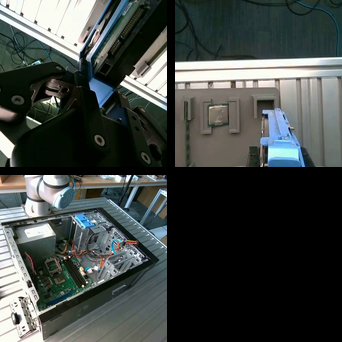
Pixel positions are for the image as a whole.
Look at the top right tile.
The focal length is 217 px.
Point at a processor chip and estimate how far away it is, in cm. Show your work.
Location: (218, 114)
Edge pixels: (217, 104), (218, 125)
Size in pixels = √((218 - 217)² + (125 - 104)²) = 21 px
Real size ≈ 3.6 cm
Depth = focal length · real size / size in pixels = 217 · 3.6 / 21 = 37.2 cm
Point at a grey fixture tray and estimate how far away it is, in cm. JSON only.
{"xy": [201, 157], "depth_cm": 36.6}
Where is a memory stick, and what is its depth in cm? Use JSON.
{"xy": [187, 141], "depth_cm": 36.1}
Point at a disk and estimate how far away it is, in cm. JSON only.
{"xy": [275, 127], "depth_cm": 17.7}
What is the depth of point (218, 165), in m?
0.369
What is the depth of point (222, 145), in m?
0.370
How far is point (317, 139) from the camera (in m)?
0.401
